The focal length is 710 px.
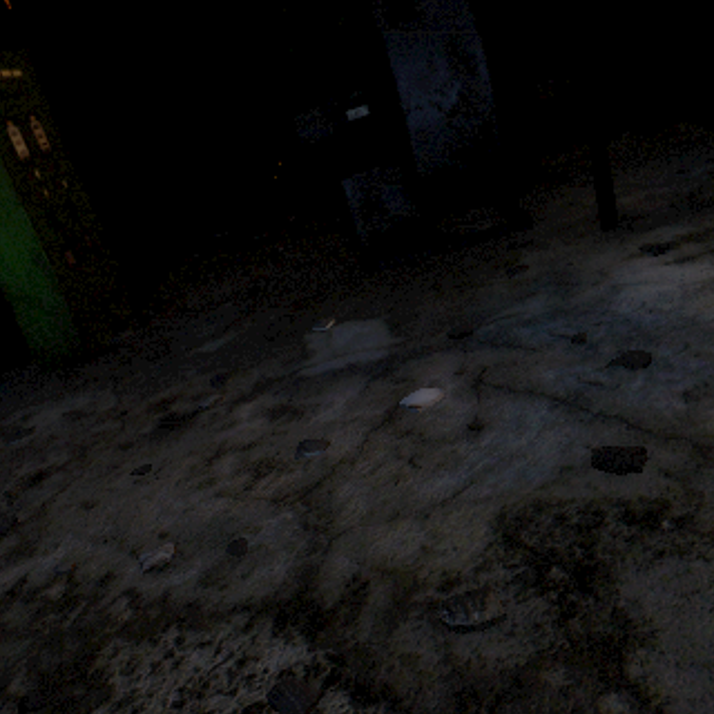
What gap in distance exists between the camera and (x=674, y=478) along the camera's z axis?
2519mm

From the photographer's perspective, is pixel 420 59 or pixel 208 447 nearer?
pixel 208 447

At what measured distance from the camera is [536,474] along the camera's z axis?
9.06 feet

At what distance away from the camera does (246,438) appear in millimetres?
3737

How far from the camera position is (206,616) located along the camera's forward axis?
8.33 feet

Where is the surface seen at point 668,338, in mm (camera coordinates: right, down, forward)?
(1474, -90, 3440)

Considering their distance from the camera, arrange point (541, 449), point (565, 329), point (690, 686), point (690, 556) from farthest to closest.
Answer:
1. point (565, 329)
2. point (541, 449)
3. point (690, 556)
4. point (690, 686)

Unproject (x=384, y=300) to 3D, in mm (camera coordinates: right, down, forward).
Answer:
(193, -406, 5103)

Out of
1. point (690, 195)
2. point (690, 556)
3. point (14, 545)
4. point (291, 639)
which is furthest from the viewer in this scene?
point (690, 195)

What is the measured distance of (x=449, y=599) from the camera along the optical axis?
226 centimetres

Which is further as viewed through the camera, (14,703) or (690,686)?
(14,703)

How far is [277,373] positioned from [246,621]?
2.13 m

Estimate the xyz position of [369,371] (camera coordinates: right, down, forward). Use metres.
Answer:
(0.07, 0.08, 4.06)

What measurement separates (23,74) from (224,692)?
561 centimetres

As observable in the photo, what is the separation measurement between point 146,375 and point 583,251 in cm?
316

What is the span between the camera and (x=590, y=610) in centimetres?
210

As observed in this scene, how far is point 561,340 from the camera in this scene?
12.3 ft

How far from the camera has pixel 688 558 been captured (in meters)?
2.18

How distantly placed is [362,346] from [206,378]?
3.58 feet

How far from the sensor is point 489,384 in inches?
138

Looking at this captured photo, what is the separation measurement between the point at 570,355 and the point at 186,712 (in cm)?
236

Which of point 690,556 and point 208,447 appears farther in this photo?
point 208,447

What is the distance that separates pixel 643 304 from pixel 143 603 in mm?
2871
